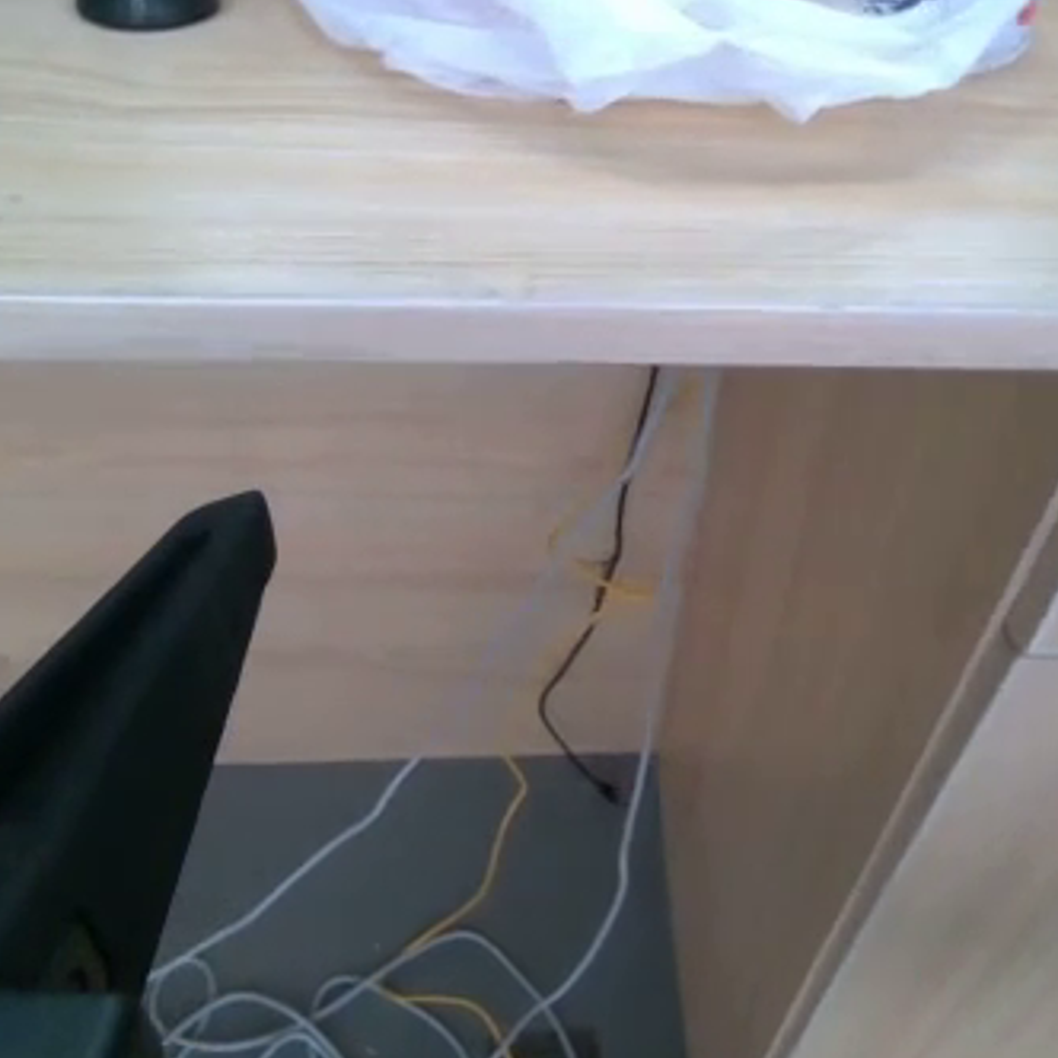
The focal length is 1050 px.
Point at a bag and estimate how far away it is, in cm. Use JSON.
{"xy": [804, 43], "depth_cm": 30.7}
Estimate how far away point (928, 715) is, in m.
0.453
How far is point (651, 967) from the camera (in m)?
1.100
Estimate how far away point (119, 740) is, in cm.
8.9
